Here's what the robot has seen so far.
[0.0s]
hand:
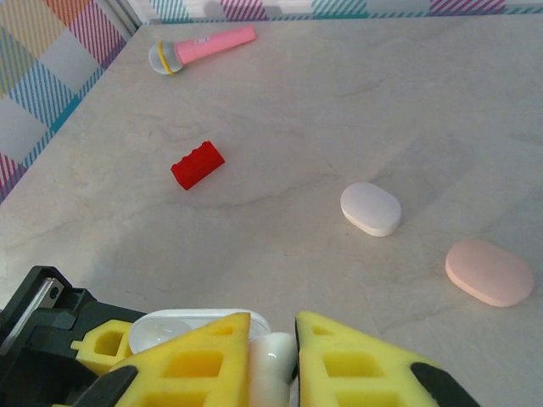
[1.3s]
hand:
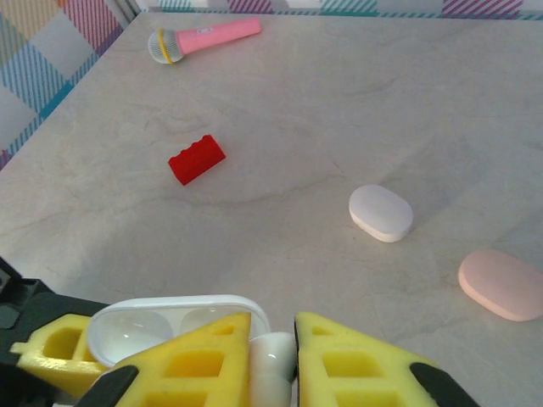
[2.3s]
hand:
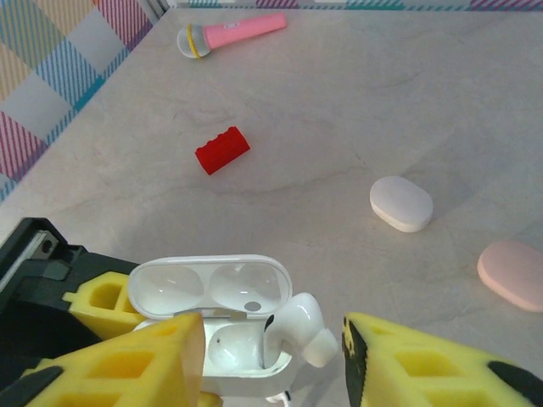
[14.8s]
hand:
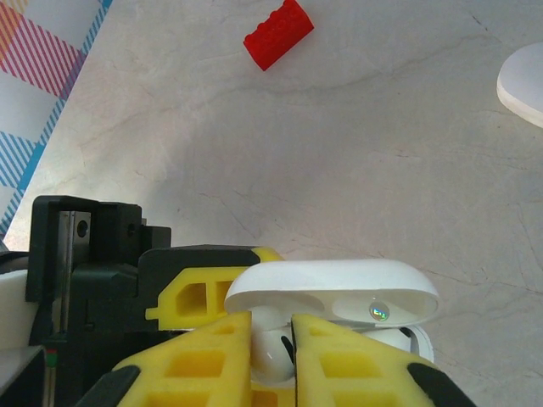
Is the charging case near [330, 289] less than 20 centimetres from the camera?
yes
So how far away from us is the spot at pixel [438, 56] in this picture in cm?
25.8 centimetres
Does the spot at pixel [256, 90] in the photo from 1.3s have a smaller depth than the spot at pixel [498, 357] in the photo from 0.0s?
no
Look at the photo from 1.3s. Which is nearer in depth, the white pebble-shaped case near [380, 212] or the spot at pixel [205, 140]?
the white pebble-shaped case near [380, 212]
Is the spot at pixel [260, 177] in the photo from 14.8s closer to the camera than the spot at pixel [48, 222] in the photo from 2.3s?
no
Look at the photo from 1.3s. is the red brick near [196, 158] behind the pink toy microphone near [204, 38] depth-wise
no
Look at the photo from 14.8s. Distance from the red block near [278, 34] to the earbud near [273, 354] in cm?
30.1 centimetres
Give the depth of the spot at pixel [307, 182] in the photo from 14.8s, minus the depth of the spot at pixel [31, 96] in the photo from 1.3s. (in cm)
-30.7 centimetres
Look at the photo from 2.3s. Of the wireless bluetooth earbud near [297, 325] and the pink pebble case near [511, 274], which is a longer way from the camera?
the pink pebble case
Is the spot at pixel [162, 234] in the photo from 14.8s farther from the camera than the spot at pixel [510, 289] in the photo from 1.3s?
no
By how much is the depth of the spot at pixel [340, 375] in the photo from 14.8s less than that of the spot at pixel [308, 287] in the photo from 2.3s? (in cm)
24.5 centimetres
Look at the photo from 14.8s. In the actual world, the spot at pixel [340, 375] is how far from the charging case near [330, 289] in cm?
2.1 centimetres
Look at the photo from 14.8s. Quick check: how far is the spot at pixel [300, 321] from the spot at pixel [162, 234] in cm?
9.7 centimetres
